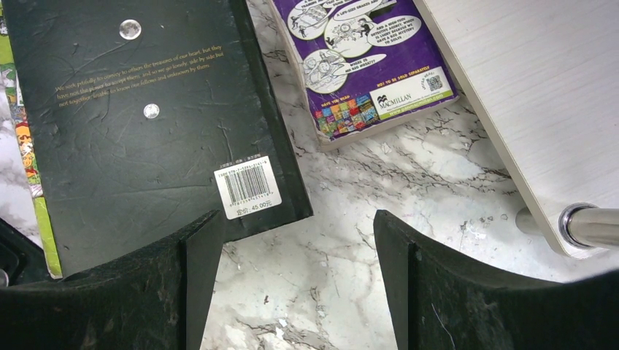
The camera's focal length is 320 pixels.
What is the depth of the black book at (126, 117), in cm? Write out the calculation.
True span ≈ 15.1 cm
Edges: (32, 138), (271, 87)
Apparent span = √((271 − 32)² + (138 − 87)²) = 244 px
Distance = focal length × true span ÷ apparent span = 320 × 15.1 ÷ 244 = 19.8 cm
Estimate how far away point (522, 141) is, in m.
0.223
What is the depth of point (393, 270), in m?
0.116
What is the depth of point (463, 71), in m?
0.233
